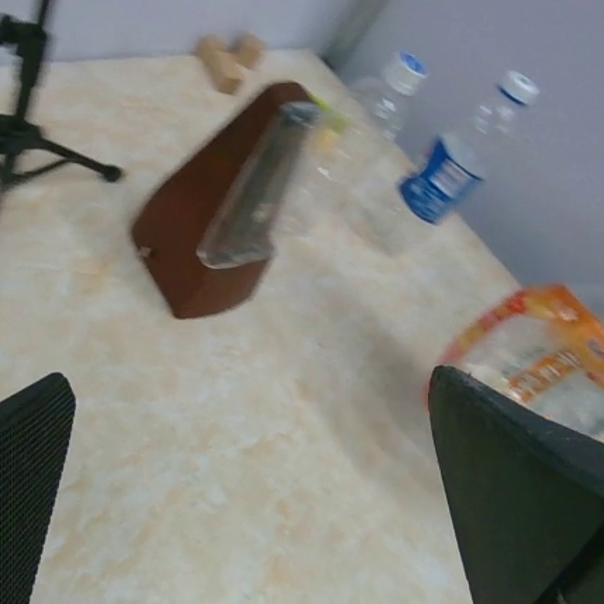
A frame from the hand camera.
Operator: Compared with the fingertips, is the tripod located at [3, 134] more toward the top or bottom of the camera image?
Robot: The tripod located at [3, 134] is nearer the top of the camera image than the fingertips.
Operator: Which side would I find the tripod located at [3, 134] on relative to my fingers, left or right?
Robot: The tripod located at [3, 134] lies to the gripper's left.
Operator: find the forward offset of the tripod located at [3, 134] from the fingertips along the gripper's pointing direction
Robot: The axial distance from the jaws to the tripod located at [3, 134] is 12.2 inches.
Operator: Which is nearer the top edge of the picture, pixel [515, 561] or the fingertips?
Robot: The fingertips are nearer the top of the picture than pixel [515, 561].
